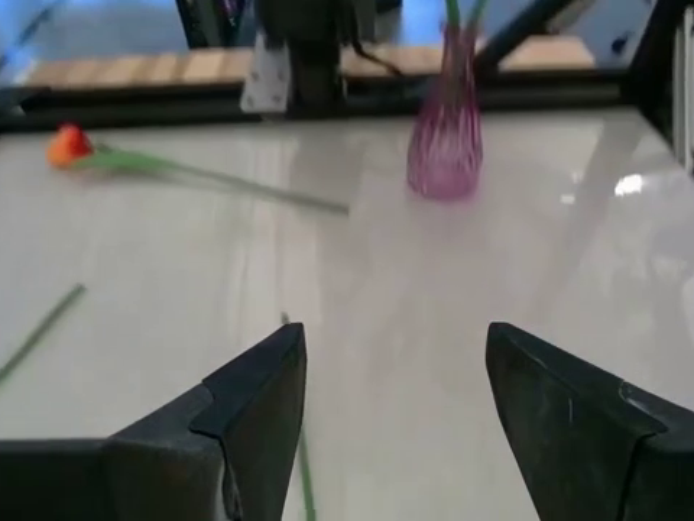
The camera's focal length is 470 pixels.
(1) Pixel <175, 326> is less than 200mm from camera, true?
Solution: No.
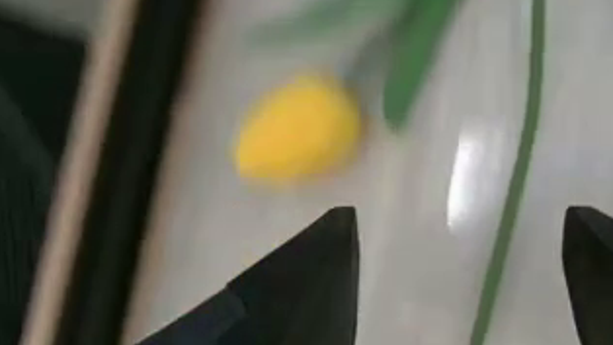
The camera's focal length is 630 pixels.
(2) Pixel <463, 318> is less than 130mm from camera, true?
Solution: No.
